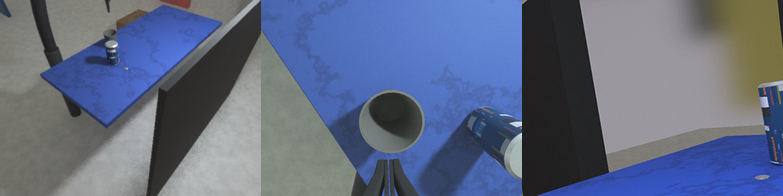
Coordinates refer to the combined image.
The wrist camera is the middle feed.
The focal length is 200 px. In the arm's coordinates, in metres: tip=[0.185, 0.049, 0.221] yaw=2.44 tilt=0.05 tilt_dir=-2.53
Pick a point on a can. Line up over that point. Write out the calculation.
Can: pixel (498, 137)
Going straight down, the gripper lands at: (385, 102)
Gap right in the picture ≈ 0.143 m
Gap up in the picture ≈ -0.032 m
Picture right, in the arm's axes = (cos(yaw), sin(yaw)) = (cos(2.44), sin(2.44)) = (-0.764, 0.645)
Picture up, in the arm's axes = (-sin(yaw), cos(yaw)) = (-0.645, -0.764)
Move = gap right * picture right + gap up * picture up = 0.143 * (-0.764, 0.645) + (-0.032) * (-0.645, -0.764) = (-0.089, 0.117) m
Goal = tip + move = (0.185, 0.049) + (-0.089, 0.117) = (0.096, 0.166) m
Length of the move = sqrt((-0.089)^2 + 0.117^2) = 0.147 m
Lined up before the move (within 0.02 m)? 0.147 >= 0.02, so no
